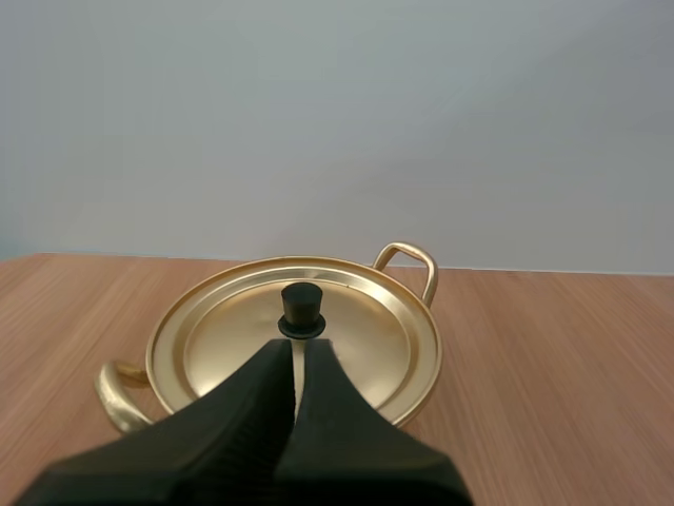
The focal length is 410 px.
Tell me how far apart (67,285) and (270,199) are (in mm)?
211

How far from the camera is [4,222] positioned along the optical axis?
0.421 metres

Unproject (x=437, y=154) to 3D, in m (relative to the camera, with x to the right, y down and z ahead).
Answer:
(0.088, -0.092, 0.386)

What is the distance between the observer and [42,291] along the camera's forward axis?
1.247ft

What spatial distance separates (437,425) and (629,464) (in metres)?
0.118

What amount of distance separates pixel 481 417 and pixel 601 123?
0.288 m

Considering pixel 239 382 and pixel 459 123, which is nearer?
pixel 239 382

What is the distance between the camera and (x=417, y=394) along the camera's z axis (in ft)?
0.689

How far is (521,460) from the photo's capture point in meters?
0.252

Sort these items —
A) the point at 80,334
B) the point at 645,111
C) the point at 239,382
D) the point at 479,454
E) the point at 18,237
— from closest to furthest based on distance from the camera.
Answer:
the point at 239,382 < the point at 479,454 < the point at 80,334 < the point at 645,111 < the point at 18,237

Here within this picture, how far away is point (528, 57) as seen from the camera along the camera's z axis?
343mm

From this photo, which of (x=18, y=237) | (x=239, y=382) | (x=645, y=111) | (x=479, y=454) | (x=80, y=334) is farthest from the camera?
(x=18, y=237)

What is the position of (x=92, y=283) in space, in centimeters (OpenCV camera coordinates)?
(-24.5, 3.0, 39.5)

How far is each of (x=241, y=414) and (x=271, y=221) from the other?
0.358 meters

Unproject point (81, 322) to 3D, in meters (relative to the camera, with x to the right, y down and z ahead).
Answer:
(-0.224, 0.060, 0.346)

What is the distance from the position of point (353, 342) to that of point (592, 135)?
12.13 inches

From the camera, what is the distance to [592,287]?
431mm

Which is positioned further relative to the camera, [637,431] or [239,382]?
[637,431]

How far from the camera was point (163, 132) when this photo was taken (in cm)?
37.2

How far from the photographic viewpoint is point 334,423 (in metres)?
0.068

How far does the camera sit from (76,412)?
0.877 feet

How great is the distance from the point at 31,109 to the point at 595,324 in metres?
0.547

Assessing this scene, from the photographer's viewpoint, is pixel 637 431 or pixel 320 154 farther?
pixel 320 154
